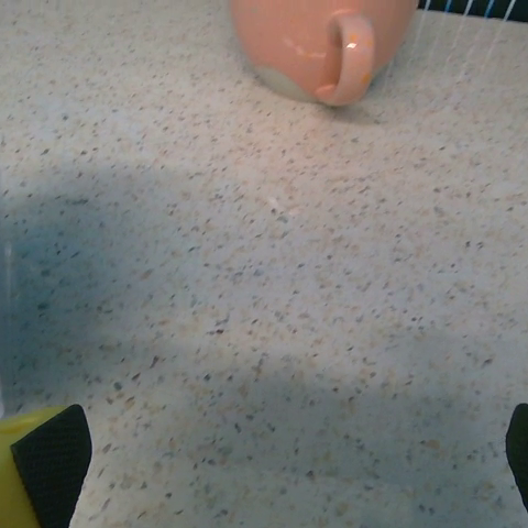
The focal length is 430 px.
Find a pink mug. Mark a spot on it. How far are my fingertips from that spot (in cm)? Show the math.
Where the fingertips would meet: at (298, 428), depth ≈ 9.3 cm
Pink mug: at (323, 44), depth ≈ 22.5 cm
Forward = object depth - fingertip depth = 22.5 - 9.3 = 13.2 cm
Right of the fingertips ≈ 1.5 cm
Down from the fingertips ≈ -15.2 cm
Total distance = √(forward² + right² + down²) = √(13.2² + 1.5² + (-15.2)²) = 20.2 cm
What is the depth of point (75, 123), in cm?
25.0
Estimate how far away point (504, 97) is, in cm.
30.7
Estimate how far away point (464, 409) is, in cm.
16.5
